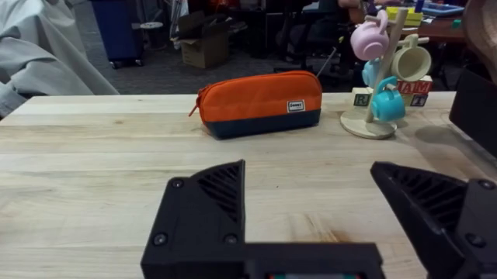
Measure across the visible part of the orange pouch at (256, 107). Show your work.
Actual span ≈ 10.4 cm
Endpoints: (252, 76), (260, 133)
Span in the image = √((260 - 252)² + (133 - 76)²) = 58 px
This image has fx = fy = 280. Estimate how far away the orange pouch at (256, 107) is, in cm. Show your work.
Depth = focal length × actual span / span in the image = 280 × 10.4 / 58 = 50.2 cm
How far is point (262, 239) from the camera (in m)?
0.346
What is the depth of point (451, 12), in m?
1.727
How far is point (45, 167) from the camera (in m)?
0.463
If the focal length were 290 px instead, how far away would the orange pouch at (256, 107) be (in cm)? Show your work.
Depth = focal length × actual span / span in the image = 290 × 10.4 / 58 = 52.0 cm
